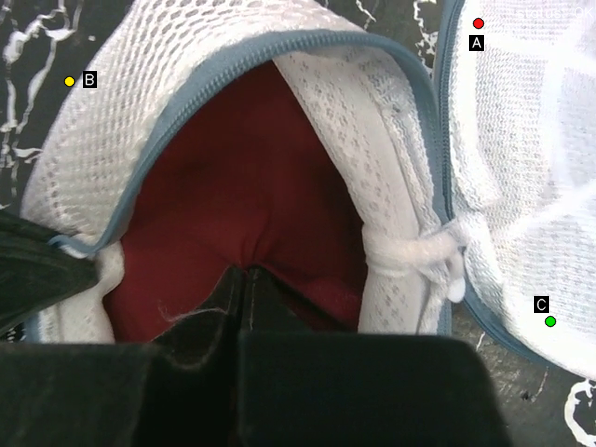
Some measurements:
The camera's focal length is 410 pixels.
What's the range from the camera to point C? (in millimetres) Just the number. 165
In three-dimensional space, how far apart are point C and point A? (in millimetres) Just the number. 121
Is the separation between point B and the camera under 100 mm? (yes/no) No.
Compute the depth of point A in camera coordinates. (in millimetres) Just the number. 165
